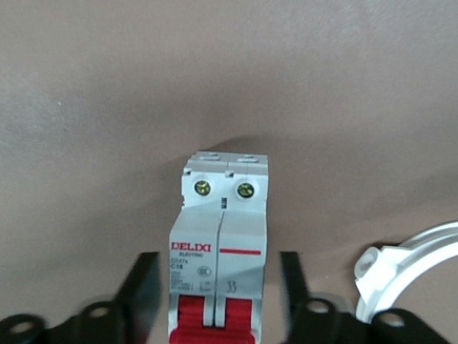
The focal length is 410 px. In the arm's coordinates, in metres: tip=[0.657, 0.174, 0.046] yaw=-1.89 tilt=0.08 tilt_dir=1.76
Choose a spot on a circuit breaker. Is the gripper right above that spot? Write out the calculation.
Circuit breaker: at (217, 253)
Going straight down, the gripper lands at: (218, 271)
Offset right in the image ≈ 0.002 m
Offset up in the image ≈ 0.014 m
Image right, in the arm's axes = (cos(yaw), sin(yaw)) = (cos(-1.89), sin(-1.89)) = (-0.314, -0.949)
Image up, in the arm's axes = (-sin(yaw), cos(yaw)) = (0.949, -0.314)
Move = offset right × image right + offset up × image up = 0.002 × (-0.314, -0.949) + 0.014 × (0.949, -0.314) = (0.013, -0.006) m
Goal = tip + move = (0.657, 0.174) + (0.013, -0.006) = (0.670, 0.168) m
Distance to move = √(0.013² + (-0.006)²) = 0.014 m
Lined up (within 0.02 m)? 0.014 < 0.02, so yes
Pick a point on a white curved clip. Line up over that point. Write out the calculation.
White curved clip: at (441, 250)
Going straight down, the gripper lands at: (218, 271)
Offset right in the image ≈ 0.103 m
Offset up in the image ≈ -0.006 m, ignoring height (the point only appears above the landing spot because of the viewpoint)
Image right, in the arm's axes = (cos(yaw), sin(yaw)) = (cos(-1.89), sin(-1.89)) = (-0.314, -0.949)
Image up, in the arm's axes = (-sin(yaw), cos(yaw)) = (0.949, -0.314)
Move = offset right × image right + offset up × image up = 0.103 × (-0.314, -0.949) + (-0.006) × (0.949, -0.314) = (-0.038, -0.096) m
Goal = tip + move = (0.657, 0.174) + (-0.038, -0.096) = (0.619, 0.078) m
Distance to move = √((-0.038)² + (-0.096)²) = 0.103 m
Lined up before moving (within 0.02 m)? 0.103 ≥ 0.02, so no
